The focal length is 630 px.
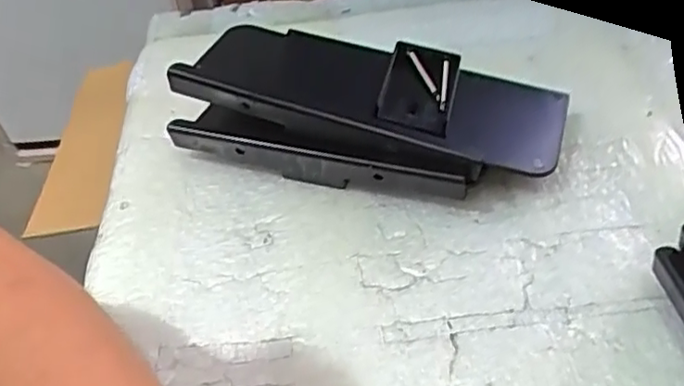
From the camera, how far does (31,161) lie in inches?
64.65

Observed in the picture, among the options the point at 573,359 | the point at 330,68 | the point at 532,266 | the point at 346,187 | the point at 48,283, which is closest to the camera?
the point at 48,283

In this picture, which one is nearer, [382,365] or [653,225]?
[382,365]

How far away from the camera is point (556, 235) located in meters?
0.310

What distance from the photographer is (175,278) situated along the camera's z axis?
0.310m

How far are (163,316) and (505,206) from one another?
0.178 metres

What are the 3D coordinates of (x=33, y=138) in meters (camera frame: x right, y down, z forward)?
(-0.785, -0.138, 1.610)

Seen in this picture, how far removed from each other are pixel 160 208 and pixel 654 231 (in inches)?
10.01

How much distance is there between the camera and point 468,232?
1.035 ft

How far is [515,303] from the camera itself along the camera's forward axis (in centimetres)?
28.6

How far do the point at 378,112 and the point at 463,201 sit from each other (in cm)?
6.4

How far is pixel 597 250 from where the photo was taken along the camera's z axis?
0.992ft

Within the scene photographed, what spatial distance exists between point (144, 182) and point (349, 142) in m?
0.129

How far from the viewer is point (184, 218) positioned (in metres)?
0.341

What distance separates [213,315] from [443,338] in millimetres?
107

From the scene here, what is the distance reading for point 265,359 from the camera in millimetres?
281

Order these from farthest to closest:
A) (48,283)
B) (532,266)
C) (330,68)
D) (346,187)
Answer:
(330,68) → (346,187) → (532,266) → (48,283)

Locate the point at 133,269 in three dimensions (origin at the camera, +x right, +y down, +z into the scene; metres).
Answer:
(-0.105, 0.038, 0.318)

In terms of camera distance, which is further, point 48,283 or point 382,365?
point 382,365

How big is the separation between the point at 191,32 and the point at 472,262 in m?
0.293

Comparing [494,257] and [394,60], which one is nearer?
[494,257]

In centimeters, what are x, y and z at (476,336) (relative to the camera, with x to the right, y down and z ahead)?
(5.9, 6.3, 27.6)

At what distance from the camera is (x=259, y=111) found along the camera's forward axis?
32.6 centimetres
